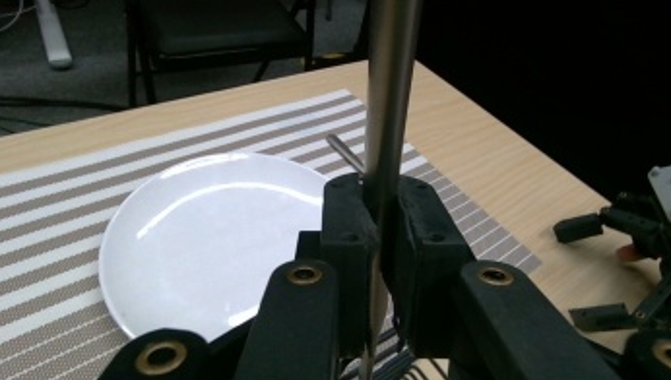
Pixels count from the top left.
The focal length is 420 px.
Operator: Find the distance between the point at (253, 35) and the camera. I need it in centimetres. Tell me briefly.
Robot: The camera is separated from the point at (253, 35) by 101.9cm.
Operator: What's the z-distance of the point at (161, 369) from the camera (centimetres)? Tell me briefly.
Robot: The camera depth at the point at (161, 369) is 5.6cm.
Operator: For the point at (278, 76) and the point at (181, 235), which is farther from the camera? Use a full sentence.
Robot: Of the point at (278, 76) and the point at (181, 235), the one farther from the camera is the point at (278, 76).
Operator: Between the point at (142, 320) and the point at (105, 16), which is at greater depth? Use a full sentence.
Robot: Of the pair the point at (142, 320) and the point at (105, 16), the one farther out is the point at (105, 16).
